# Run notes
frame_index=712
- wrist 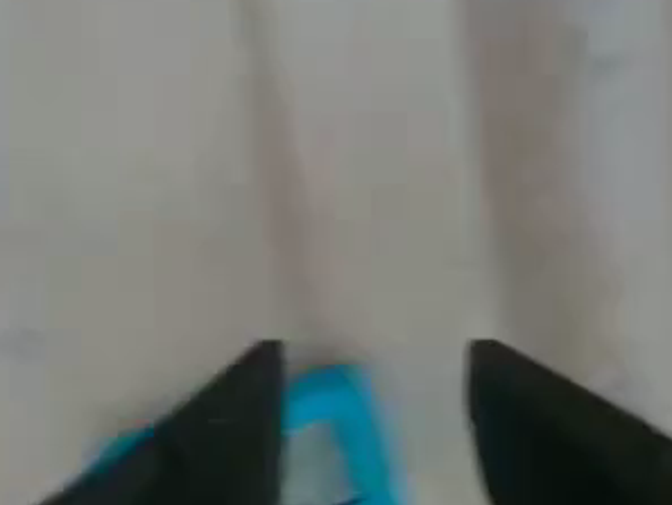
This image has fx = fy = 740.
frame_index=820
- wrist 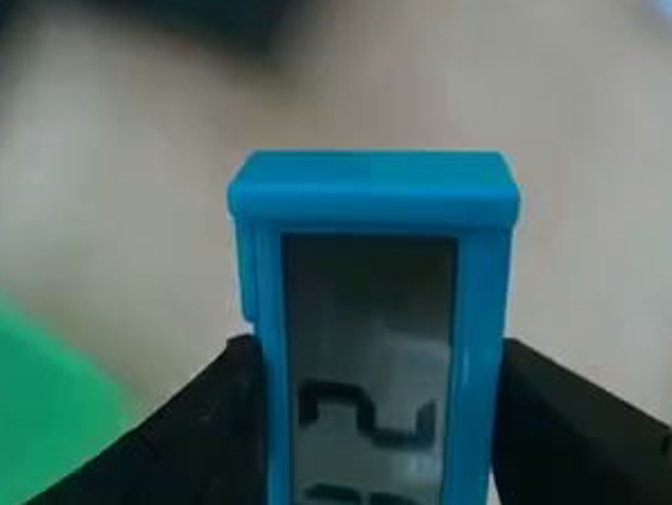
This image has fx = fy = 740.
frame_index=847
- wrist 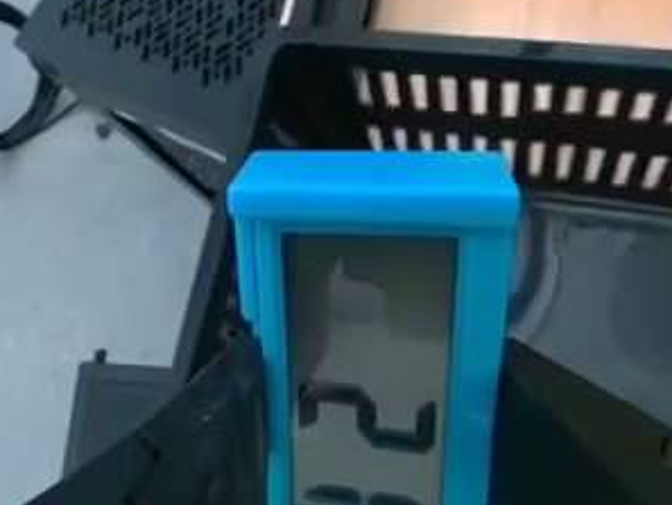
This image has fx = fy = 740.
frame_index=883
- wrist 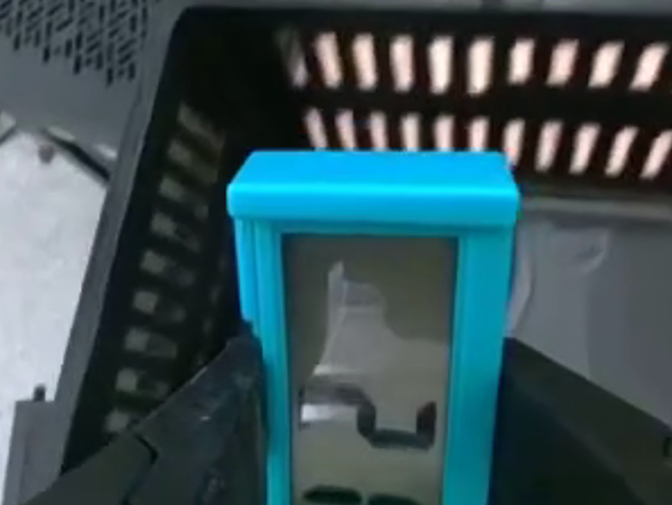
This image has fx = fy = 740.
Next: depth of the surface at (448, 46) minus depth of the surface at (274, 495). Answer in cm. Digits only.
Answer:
2.3
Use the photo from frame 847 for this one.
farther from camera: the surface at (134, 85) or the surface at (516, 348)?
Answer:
surface at (134, 85)
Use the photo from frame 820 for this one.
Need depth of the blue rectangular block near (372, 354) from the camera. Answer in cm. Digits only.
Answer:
9.4
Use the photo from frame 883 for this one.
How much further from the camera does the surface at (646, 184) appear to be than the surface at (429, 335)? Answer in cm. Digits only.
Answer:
5.6
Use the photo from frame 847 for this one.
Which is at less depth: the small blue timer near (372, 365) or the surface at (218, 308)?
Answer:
small blue timer near (372, 365)
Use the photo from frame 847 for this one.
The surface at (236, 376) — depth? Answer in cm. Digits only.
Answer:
8.9
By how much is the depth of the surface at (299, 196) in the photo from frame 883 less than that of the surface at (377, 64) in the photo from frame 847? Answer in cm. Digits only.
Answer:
7.6
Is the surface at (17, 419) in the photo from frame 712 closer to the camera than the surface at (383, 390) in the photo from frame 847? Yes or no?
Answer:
no
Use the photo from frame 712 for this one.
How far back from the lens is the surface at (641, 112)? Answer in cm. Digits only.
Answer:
16.7
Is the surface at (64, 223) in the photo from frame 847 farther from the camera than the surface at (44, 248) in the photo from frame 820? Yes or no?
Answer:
yes
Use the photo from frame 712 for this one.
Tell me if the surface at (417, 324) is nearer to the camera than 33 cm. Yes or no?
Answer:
yes
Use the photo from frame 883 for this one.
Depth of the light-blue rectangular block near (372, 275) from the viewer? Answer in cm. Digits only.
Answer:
9.2
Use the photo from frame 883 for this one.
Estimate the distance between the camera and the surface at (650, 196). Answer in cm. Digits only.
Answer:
15.2
